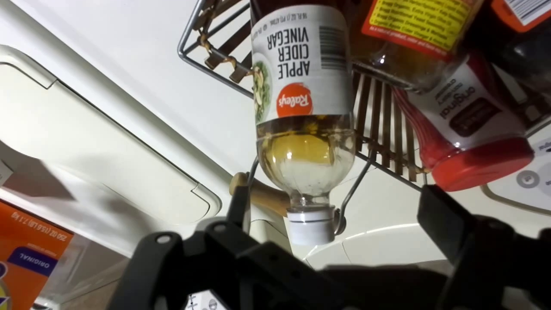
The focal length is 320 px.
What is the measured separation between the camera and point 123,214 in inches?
19.50

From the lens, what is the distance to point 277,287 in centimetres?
8.1

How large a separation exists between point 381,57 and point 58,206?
1.703 ft

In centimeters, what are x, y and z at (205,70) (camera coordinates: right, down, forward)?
(-5.0, -6.0, 21.9)

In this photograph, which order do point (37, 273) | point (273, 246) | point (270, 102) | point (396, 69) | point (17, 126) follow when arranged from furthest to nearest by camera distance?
point (37, 273) > point (17, 126) > point (396, 69) > point (270, 102) > point (273, 246)

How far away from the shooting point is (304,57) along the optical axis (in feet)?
0.56

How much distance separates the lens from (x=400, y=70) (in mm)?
204

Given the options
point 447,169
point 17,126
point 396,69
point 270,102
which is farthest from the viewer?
point 17,126

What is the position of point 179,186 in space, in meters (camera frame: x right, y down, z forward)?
(-0.135, 0.040, 0.437)

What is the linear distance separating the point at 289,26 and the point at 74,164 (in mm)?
368

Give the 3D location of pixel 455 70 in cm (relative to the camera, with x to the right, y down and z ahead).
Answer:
(13.0, -6.3, 23.0)

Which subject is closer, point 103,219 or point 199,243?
point 199,243

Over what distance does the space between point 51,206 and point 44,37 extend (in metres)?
0.29

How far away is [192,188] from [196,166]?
1.59 inches

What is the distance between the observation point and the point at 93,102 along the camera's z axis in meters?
0.35

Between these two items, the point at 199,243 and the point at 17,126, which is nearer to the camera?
the point at 199,243

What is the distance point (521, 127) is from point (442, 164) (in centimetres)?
5.4

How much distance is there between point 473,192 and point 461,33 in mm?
218

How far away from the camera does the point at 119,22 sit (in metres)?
0.30

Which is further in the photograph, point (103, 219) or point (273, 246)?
point (103, 219)

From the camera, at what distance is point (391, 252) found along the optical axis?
0.42 m

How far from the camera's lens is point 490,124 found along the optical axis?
0.694ft

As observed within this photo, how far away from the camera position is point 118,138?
1.255 ft
